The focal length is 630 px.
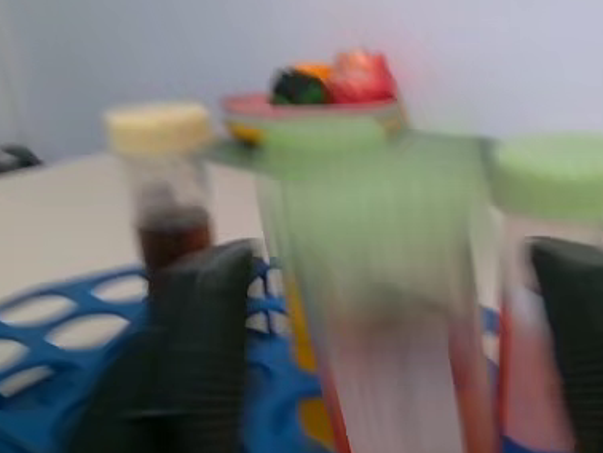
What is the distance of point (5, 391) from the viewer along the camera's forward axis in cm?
20.7

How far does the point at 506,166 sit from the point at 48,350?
165 millimetres

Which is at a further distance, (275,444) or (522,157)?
(275,444)

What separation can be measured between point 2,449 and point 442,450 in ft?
0.544

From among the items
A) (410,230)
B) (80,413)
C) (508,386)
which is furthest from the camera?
(508,386)

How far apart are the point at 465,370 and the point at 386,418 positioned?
17 millimetres

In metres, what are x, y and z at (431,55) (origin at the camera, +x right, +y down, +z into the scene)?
(0.132, -0.173, 0.640)

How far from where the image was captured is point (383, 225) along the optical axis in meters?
0.109

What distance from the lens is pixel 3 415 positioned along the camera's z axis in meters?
0.186

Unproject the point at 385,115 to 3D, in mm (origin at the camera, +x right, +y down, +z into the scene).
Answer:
(88, -114, 657)

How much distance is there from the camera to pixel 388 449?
116 mm

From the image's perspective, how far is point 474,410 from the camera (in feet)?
0.386

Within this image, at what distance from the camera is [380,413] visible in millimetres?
115

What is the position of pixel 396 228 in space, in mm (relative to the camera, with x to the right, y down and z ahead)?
(17, 0, 109)

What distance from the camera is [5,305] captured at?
0.250m

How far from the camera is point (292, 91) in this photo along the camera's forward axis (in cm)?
64.3

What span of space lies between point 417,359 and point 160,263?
126 mm

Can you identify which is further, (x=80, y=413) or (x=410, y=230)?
(x=410, y=230)

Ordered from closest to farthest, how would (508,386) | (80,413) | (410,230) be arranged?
1. (80,413)
2. (410,230)
3. (508,386)

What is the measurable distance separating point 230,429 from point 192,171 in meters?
0.139

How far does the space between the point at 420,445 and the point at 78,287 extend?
183 millimetres

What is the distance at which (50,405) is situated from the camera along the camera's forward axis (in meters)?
0.192

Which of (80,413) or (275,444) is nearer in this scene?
(80,413)
